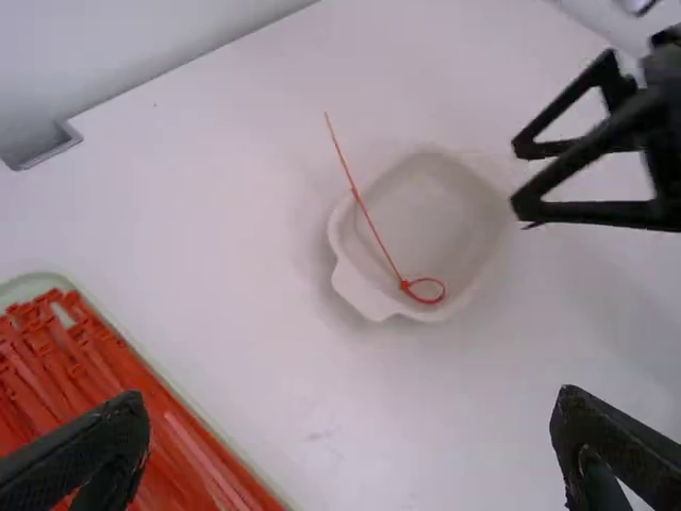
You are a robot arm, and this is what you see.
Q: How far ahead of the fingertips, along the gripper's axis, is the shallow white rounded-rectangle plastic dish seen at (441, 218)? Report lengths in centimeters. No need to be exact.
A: 35
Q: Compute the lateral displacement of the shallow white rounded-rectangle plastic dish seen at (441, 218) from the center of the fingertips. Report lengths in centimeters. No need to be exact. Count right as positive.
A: +10
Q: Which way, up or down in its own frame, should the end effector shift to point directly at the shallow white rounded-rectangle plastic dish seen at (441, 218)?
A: down
